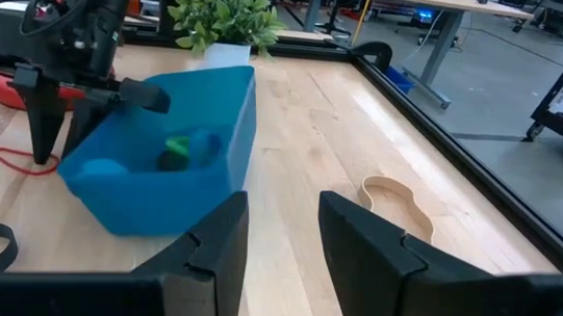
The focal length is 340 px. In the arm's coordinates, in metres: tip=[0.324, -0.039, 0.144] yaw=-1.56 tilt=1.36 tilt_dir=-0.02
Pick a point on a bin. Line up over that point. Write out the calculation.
Bin: pixel (160, 201)
Going straight down, the gripper lands: below the image
Gap right in the image: about -0.064 m
Gap up in the image: about 0.106 m
Image right, in the arm's axes = (cos(yaw), sin(yaw)) = (cos(-1.56), sin(-1.56)) = (0.011, -1.000)
Image up, in the arm's axes = (-sin(yaw), cos(yaw)) = (1.000, 0.011)
Move = gap right * image right + gap up * image up = -0.064 * (0.011, -1.000) + 0.106 * (1.000, 0.011) = (0.105, 0.065) m
Goal = tip + move = (0.324, -0.039) + (0.105, 0.065) = (0.429, 0.026) m
Distance to move = sqrt(0.105^2 + 0.065^2) = 0.123 m
Lined up to begin with (within 0.02 m)? 0.123 >= 0.02, so no
